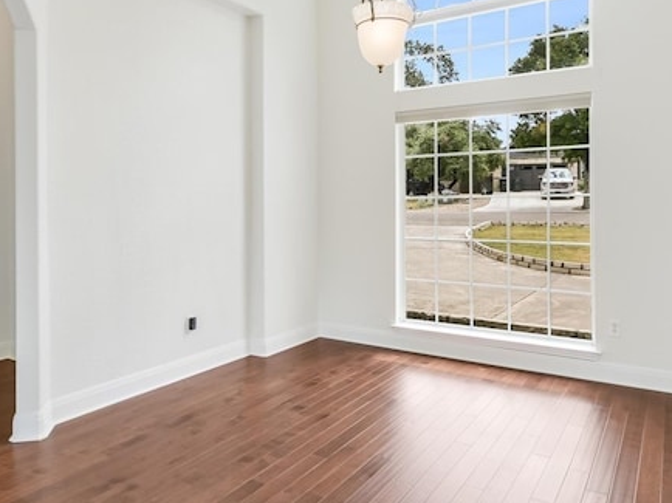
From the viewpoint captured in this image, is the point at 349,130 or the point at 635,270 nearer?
the point at 635,270

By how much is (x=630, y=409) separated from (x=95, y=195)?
3718 mm

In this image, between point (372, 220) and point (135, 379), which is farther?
point (372, 220)

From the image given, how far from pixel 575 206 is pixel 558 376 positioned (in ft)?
4.32

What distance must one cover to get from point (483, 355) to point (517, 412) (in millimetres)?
1043

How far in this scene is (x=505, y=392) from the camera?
3944 mm

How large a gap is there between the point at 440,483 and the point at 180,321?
2.29 m

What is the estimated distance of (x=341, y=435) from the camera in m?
3.21

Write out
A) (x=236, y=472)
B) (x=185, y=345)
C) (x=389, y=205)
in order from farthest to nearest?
(x=389, y=205) > (x=185, y=345) > (x=236, y=472)

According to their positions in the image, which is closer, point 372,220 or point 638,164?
point 638,164

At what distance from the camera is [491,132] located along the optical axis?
457 cm

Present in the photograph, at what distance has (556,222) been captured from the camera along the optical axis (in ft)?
14.3

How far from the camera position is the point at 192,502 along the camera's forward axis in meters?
2.49

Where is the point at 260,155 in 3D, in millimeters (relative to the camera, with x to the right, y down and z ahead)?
(-661, -847, 4658)

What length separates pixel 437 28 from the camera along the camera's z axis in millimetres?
4754

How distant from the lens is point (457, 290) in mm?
4849

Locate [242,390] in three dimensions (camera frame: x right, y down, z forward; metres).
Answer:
(-0.67, 0.98, 3.91)

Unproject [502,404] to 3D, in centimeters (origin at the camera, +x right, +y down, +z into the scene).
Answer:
(109, 100, 371)

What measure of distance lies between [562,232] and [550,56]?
55.5 inches

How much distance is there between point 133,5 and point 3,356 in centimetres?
316

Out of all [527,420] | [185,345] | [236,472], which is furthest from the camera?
[185,345]

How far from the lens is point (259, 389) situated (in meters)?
3.95

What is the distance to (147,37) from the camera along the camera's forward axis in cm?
370
